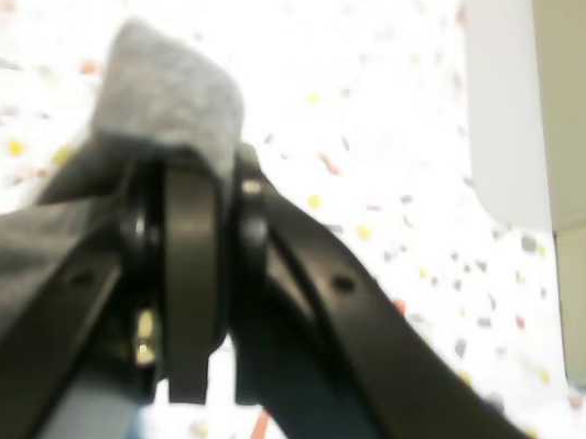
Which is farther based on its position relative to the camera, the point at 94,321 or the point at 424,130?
the point at 424,130

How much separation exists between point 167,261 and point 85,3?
33.9 centimetres

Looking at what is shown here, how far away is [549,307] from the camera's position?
433 mm

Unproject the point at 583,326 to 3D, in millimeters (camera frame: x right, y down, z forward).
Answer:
(183, 69, 415)

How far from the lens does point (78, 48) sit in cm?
37.0

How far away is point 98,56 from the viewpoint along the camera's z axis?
370 mm

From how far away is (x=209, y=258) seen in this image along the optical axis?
9.4 centimetres

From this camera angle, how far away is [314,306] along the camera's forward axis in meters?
0.08

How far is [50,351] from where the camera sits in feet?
0.23

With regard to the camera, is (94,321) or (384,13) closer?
(94,321)

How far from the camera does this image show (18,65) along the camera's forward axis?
0.35 meters

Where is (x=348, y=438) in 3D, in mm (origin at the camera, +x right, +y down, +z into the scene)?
(6, 25, 71)

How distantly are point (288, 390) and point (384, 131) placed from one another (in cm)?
35.6

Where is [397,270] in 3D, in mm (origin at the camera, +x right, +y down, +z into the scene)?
(64, 33, 398)

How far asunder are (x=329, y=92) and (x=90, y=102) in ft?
0.53

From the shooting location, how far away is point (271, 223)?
97 mm

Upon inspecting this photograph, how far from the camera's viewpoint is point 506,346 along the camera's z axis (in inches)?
16.13

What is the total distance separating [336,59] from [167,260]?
365 millimetres

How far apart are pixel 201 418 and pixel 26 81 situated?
0.22 meters

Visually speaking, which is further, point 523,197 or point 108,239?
point 523,197
